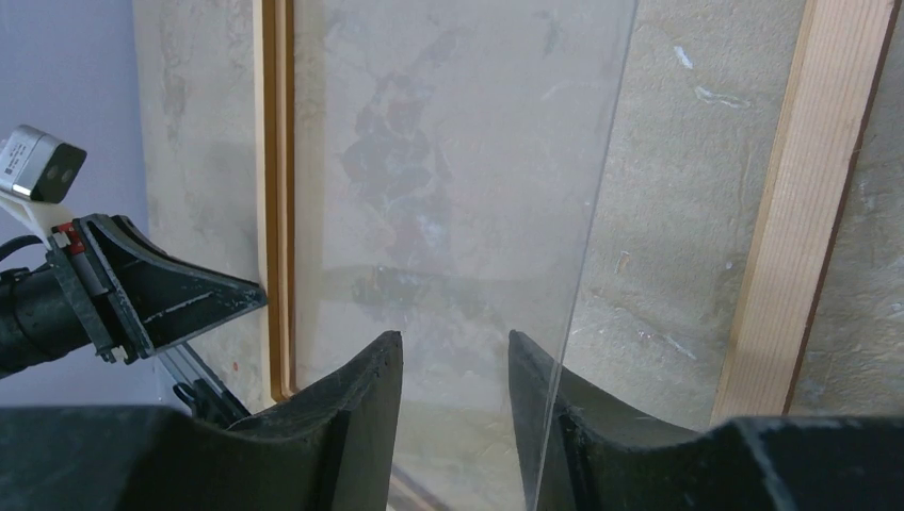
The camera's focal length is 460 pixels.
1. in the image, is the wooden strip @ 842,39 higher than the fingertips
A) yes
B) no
A) yes
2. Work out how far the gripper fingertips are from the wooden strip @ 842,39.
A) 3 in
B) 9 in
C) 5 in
C) 5 in
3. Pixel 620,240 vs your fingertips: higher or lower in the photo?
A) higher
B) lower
A) higher
